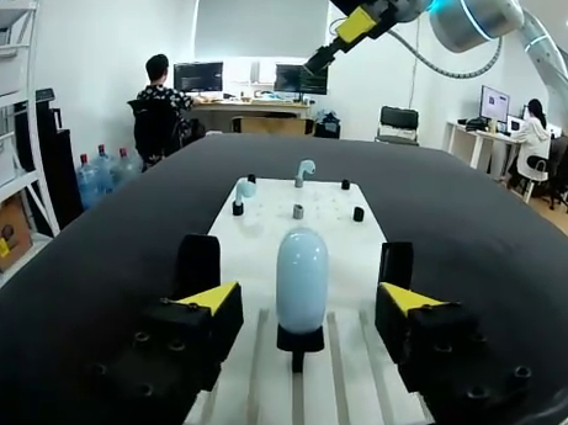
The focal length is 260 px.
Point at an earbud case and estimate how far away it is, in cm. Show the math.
Position in the image: (302, 280)
Edges: (276, 280), (328, 280)
Apparent size = 328 − 276 = 52 px
Actual size ≈ 2.2 cm
Depth = focal length × actual size ÷ apparent size = 260 × 2.2 ÷ 52 = 11.0 cm
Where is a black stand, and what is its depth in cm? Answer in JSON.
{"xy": [298, 340], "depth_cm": 10.0}
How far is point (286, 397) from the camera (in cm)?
9.0
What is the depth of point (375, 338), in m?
0.13
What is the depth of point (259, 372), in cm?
10.2
